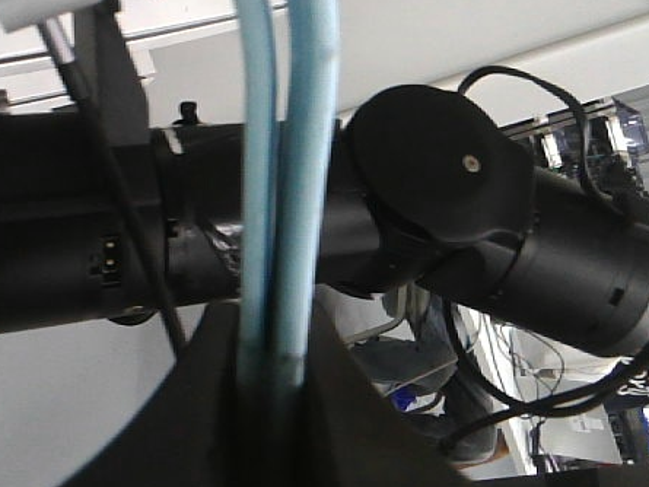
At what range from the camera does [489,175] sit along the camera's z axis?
9.64 inches

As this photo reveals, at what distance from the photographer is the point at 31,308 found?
198mm

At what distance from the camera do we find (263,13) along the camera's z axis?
0.298 feet

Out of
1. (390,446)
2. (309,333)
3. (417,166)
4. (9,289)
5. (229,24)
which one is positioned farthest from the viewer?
(229,24)

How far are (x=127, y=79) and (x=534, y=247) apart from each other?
14.7 centimetres

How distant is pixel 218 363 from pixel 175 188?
11.9 centimetres

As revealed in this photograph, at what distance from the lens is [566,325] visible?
273 mm

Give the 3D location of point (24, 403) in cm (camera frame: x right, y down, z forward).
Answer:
(-57.7, 30.6, 138.8)

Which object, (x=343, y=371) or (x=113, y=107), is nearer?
(x=343, y=371)

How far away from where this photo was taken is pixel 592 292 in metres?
0.27

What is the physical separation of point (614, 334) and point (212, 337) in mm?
207

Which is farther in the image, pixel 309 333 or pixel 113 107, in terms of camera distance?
pixel 113 107

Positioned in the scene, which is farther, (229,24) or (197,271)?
(229,24)

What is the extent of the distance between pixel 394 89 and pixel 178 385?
175mm

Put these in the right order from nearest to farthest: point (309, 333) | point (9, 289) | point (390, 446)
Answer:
point (390, 446)
point (309, 333)
point (9, 289)

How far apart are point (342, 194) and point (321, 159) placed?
132 millimetres

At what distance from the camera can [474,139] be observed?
0.25m

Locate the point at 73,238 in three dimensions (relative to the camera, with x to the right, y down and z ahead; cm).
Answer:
(-6.9, -0.1, 19.6)

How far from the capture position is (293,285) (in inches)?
4.13

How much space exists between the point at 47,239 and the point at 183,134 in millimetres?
56

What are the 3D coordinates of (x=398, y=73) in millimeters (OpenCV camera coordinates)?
(135, -307, 1292)

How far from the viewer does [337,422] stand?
0.285ft

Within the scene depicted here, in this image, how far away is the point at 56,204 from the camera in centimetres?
19.5
